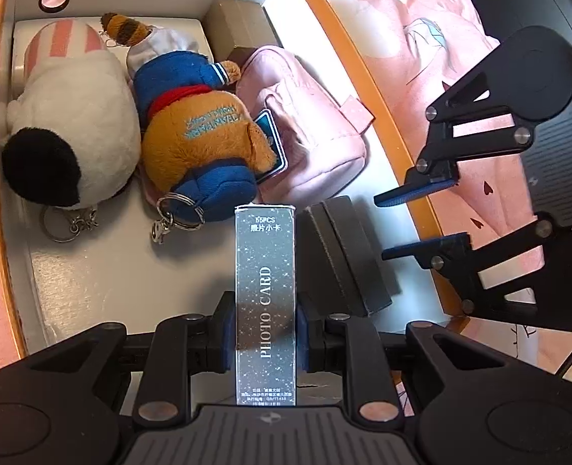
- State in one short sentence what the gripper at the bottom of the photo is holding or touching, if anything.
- The gripper is holding a narrow silver box labelled PHOTO CARD.
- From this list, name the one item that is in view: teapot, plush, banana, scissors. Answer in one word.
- Plush
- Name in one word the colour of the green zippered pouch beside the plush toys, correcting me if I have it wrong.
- Pink
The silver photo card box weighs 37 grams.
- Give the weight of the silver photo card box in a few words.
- 37 grams
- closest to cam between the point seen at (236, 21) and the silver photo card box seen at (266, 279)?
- Looks like the silver photo card box.
